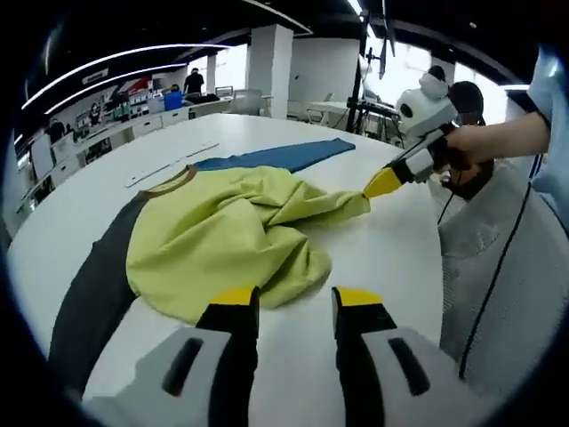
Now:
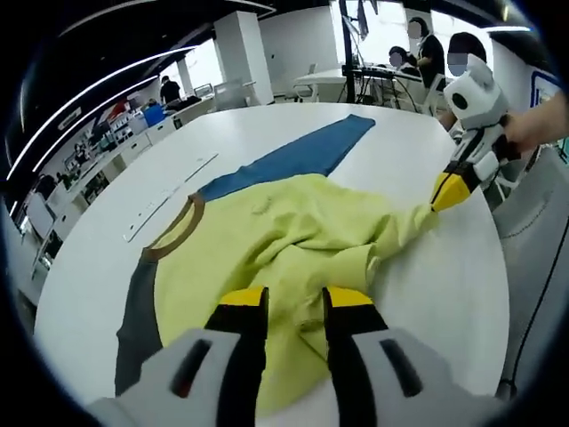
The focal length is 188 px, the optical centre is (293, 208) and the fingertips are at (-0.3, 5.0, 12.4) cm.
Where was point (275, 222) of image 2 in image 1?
[239, 187]
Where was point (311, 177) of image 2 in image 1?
[279, 169]
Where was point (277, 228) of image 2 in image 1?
[240, 190]
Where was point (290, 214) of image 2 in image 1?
[252, 185]
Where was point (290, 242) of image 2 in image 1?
[244, 197]
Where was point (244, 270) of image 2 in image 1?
[207, 209]
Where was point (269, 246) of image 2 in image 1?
[229, 199]
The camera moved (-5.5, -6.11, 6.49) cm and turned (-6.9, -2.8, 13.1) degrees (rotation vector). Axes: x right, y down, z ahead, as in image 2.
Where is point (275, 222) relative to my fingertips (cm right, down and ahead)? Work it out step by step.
Same point in image 1: (239, 187)
Lens distortion: small
With the camera's turn undone = (239, 187) rotated by (6.9, 2.8, -13.1) degrees = (242, 176)
Shift in y = 176 - 222 = -46 px
Pixels from centre = 176 - 208 = -32 px
Depth = (focal length × move down - pixels from centre × move ahead) / shift = (188 × (-6.11) - (-32) × 6.49) / (-46) = (-1148.68 - (-207.68)) / (-46) = -941 / (-46) = 20.5 cm
Right of the camera = (x - centre x) × depth / focal length = (275 - 293) × 20.5 / 188 = -2.0 cm
Down from the camera = (y - centre y) × depth / focal length = (222 - 208) × 20.5 / 188 = 1.5 cm
Offset = (right, down, depth) - fingertips = (-2.0, 1.5, 20.5) - (-0.3, 5.0, 12.4) = (-1.7, -3.5, 8.1) cm
Between the fingers? no
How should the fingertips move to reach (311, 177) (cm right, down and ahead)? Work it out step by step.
Same point in image 1: (279, 169)
Lens distortion: small
With the camera's turn undone = (279, 169) rotated by (6.9, 2.8, -13.1) degrees = (277, 148)
Shift in x = 277 - 311 = -34 px
Pixels from centre = 277 - 293 = -16 px
Depth = (focal length × move right - pixels from centre × move ahead) / shift = (188 × (-5.5) - (-16) × 6.49) / (-34) = (-1034 - (-103.84)) / (-34) = -930.16 / (-34) = 27.4 cm
Right of the camera = (x - centre x) × depth / focal length = (311 - 293) × 27.4 / 188 = 2.6 cm
Down from the camera = (y - centre y) × depth / focal length = (177 - 208) × 27.4 / 188 = -4.5 cm
Offset = (right, down, depth) - fingertips = (2.6, -4.5, 27.4) - (-0.3, 5.0, 12.4) = (2.9, -9.5, 15.0) cm
Between the fingers? no
